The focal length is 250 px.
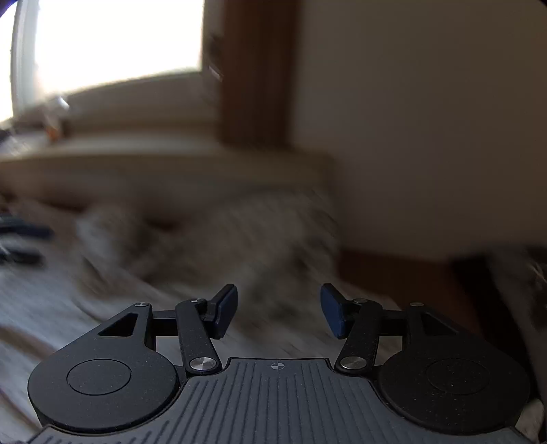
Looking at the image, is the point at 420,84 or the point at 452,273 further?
the point at 452,273

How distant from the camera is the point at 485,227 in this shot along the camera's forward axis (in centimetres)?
24.6

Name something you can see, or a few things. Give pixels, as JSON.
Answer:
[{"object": "garment", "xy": [239, 239]}]

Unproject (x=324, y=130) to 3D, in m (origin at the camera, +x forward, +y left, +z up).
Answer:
(0.226, -0.044, 0.095)

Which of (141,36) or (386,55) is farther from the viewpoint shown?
(141,36)

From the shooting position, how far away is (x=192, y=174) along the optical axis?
0.776 ft

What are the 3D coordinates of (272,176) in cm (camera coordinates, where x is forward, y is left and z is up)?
(22.7, 0.4, 4.9)

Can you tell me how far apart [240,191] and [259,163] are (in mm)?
43

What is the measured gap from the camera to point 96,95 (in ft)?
0.956

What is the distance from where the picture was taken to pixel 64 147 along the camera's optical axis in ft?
0.812

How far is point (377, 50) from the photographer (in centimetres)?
17.5

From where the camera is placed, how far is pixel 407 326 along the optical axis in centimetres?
7.3

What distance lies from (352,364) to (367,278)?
0.212 meters

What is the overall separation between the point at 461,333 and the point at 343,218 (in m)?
0.213

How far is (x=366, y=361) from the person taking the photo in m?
0.058

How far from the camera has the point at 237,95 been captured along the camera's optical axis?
213 mm

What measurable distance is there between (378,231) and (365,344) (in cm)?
22.9
